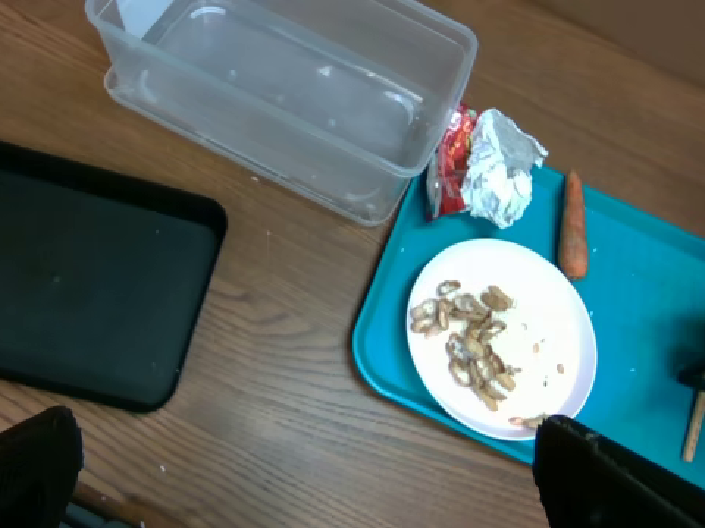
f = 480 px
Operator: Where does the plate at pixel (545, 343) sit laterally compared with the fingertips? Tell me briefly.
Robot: Estimate: 0.224 m to the right.
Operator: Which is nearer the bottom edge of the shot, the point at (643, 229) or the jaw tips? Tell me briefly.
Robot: The jaw tips are closer to the bottom edge than the point at (643, 229).
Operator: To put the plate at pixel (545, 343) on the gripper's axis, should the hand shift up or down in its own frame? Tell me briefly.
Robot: Move the gripper down.
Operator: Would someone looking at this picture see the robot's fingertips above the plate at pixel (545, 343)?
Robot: No.
